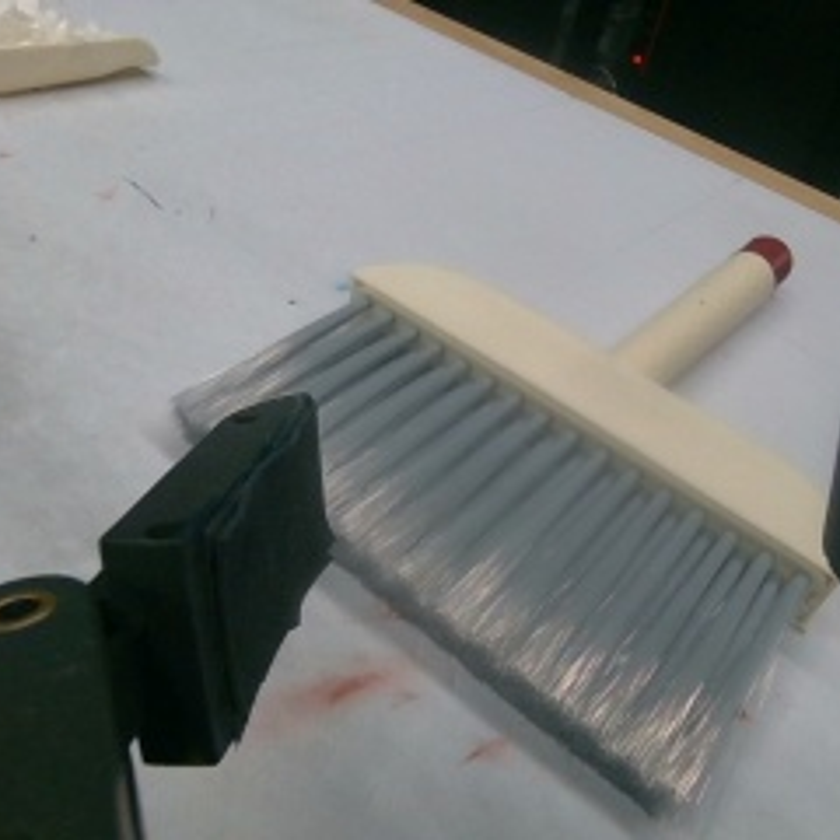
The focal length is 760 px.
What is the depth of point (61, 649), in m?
0.059
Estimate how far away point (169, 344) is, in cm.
21.9
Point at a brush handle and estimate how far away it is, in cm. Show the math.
Pixel: (684, 330)
Edges: (691, 291), (725, 335)
Size in the image = √((725 − 691)² + (335 − 291)²) = 56 px
True size ≈ 2.0 cm
Depth = focal length × true size / size in the image = 760 × 2.0 / 56 = 27.1 cm
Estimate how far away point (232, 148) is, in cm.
32.0
